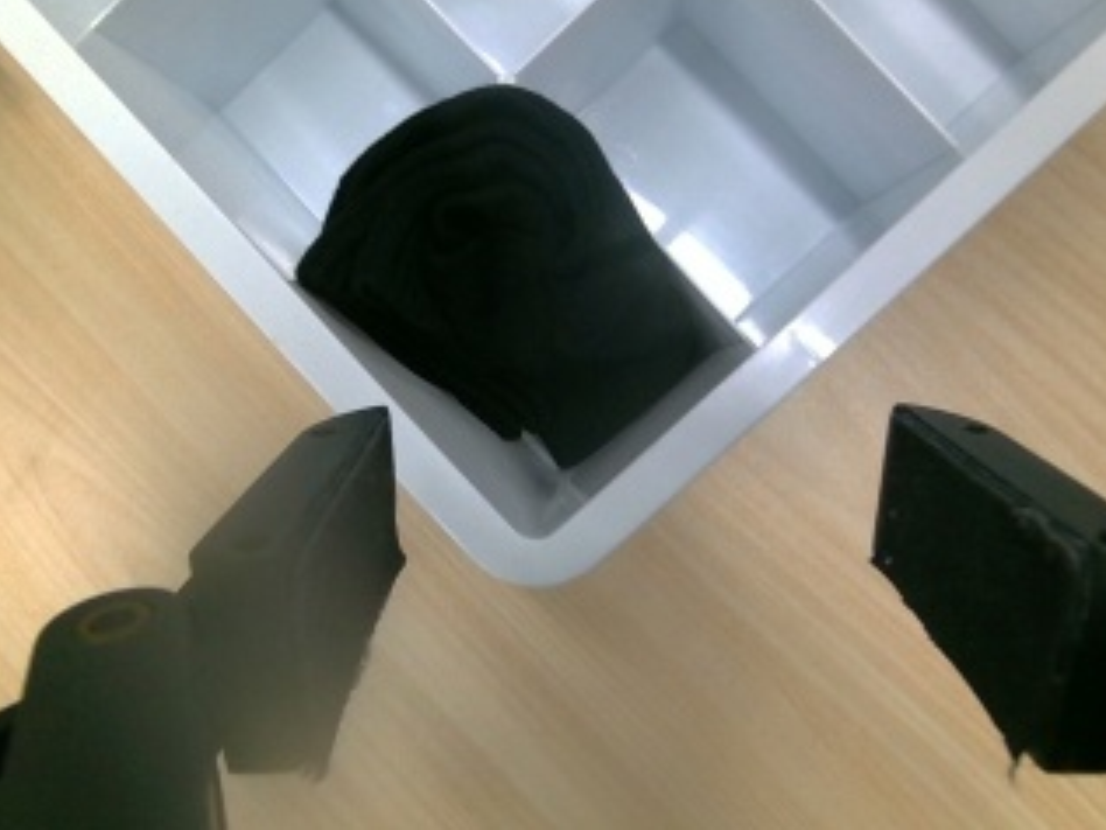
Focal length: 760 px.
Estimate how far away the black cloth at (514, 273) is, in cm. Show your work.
True size: about 5.8 cm
Endpoints: (418, 371), (613, 175)
Size in pixels = sqrt((613 - 418)^2 + (371 - 175)^2) = 276 px
Depth = focal length * true size / size in pixels = 760 * 5.8 / 276 = 16.0 cm
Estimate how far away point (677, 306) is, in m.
0.169
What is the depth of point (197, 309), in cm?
22.1
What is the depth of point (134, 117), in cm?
13.8
